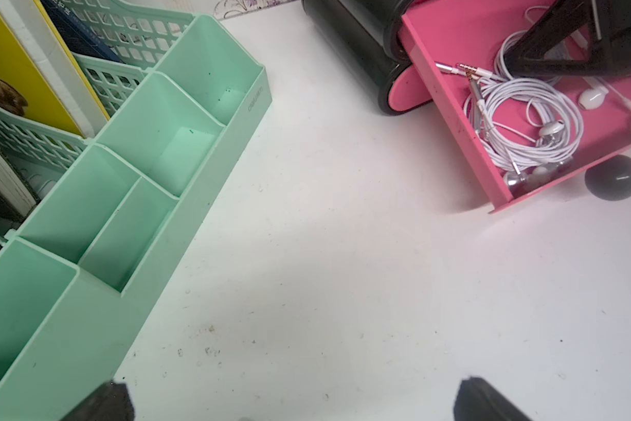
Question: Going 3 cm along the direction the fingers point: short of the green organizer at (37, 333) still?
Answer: yes

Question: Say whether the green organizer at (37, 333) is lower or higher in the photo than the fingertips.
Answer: In the photo, the green organizer at (37, 333) appears higher than the fingertips.

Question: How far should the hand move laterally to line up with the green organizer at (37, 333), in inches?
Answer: Approximately 6 in to the left.

